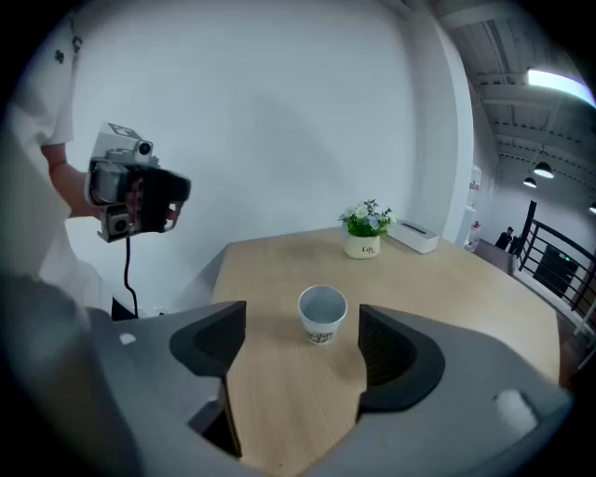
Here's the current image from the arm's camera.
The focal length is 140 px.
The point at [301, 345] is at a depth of 0.217 meters.
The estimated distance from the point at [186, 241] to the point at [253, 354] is 0.615 meters.
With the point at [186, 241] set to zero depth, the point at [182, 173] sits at -0.102 meters.
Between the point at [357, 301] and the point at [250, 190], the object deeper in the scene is the point at [250, 190].
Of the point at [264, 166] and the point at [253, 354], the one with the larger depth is the point at [264, 166].
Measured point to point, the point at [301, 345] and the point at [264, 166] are 0.614 meters apart.
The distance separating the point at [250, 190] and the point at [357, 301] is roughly 0.564 meters.
